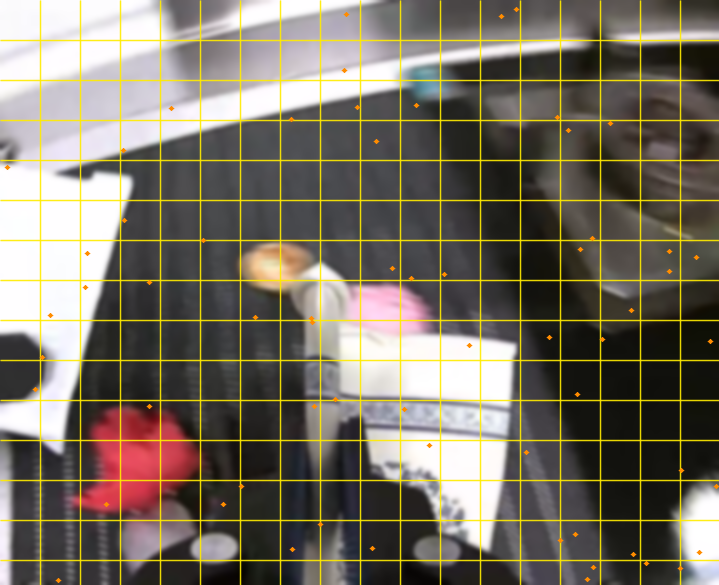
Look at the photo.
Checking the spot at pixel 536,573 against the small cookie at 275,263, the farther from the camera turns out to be the small cookie at 275,263.
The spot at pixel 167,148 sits 17 inches from the camera.
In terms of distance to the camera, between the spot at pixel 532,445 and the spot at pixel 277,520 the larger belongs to the spot at pixel 532,445.
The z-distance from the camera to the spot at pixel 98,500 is 10 inches.
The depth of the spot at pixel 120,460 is 10 inches.
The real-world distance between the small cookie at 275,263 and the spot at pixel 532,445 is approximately 7 inches.
